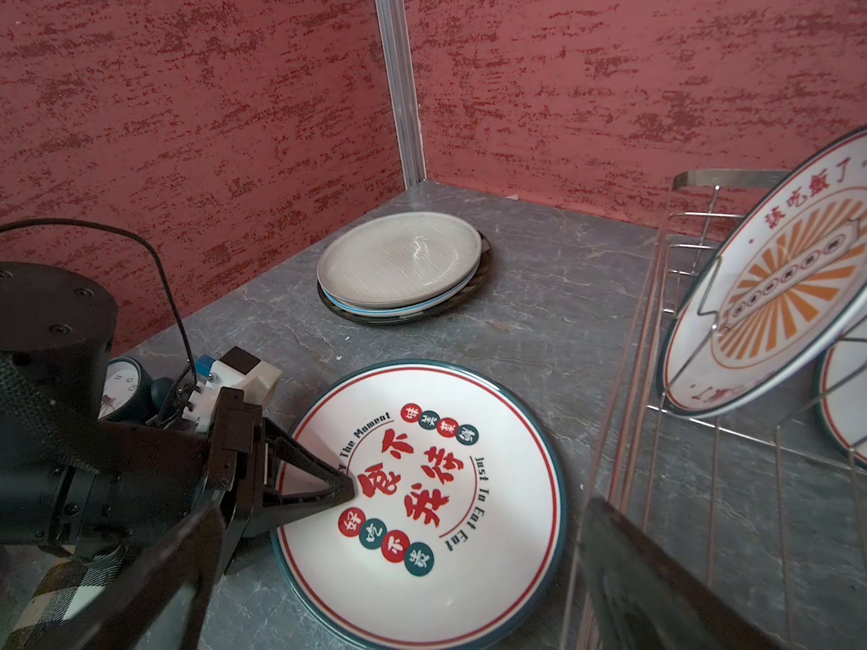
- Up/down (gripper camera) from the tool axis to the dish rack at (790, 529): down
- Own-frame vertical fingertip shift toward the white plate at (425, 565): down
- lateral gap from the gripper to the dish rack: right: 23.5 cm
